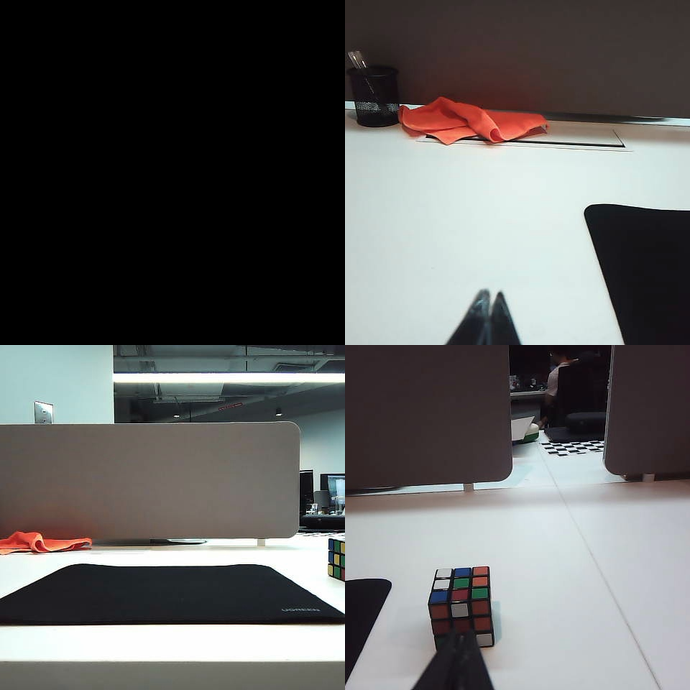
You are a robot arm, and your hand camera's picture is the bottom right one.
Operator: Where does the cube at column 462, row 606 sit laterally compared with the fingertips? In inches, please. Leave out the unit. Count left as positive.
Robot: +0.9
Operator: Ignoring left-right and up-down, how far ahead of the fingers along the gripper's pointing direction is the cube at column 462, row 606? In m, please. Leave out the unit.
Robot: 0.151
